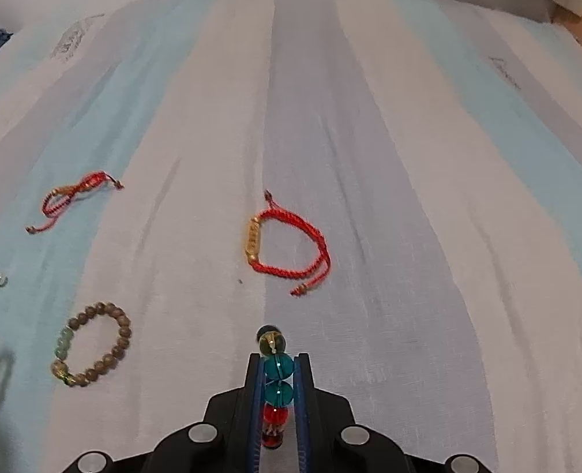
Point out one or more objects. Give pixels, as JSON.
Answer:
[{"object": "multicoloured glass-bead bracelet", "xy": [276, 382]}]

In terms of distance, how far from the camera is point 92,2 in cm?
81.9

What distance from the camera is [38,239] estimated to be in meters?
0.273

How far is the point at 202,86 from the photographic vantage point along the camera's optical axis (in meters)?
0.465

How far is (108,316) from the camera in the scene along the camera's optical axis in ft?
0.727

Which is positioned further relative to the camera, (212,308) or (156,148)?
(156,148)

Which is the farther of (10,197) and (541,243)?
(10,197)

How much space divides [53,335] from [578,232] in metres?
0.497

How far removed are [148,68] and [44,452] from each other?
0.575 meters

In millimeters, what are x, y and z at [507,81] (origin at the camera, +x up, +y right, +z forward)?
(320, 425, 564)

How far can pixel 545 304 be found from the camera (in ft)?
0.774

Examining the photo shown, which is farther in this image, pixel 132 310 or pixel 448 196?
pixel 448 196

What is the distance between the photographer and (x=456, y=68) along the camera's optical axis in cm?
56.1

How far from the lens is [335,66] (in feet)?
1.704

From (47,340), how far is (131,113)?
326mm

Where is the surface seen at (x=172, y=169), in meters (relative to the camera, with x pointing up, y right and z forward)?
(0.069, -0.117, 0.336)

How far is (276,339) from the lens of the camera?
0.412 feet

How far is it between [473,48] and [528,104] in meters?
0.250
